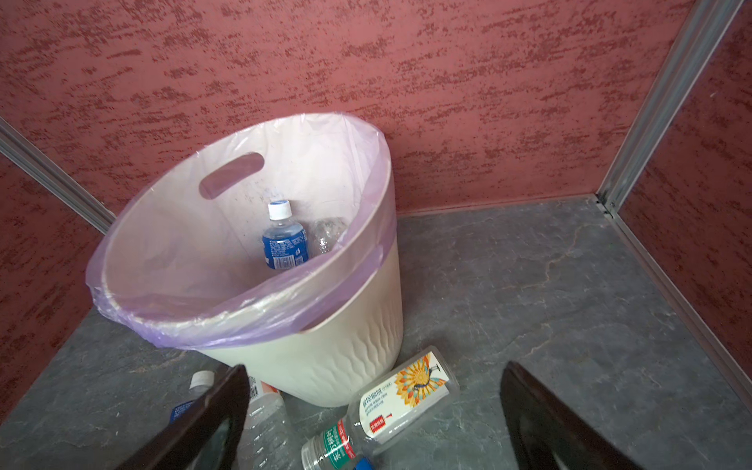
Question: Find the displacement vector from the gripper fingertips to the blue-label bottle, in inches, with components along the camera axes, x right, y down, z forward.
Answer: (-4.9, -1.3, 11.1)

